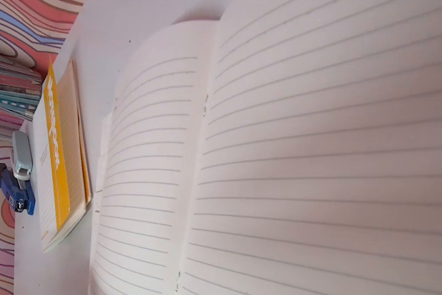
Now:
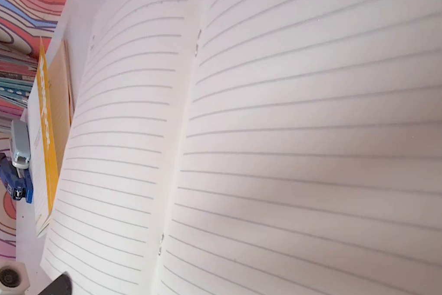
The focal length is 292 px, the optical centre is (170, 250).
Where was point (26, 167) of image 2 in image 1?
[28, 178]
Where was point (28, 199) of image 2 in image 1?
[29, 211]
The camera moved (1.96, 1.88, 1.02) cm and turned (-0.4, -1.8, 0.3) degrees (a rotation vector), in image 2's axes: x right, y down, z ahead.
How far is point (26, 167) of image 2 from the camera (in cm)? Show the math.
In image 1: (28, 178)
Lens distortion: small, but non-square pixels can throw off triangulation
Estimated depth ≈ 58.9 cm
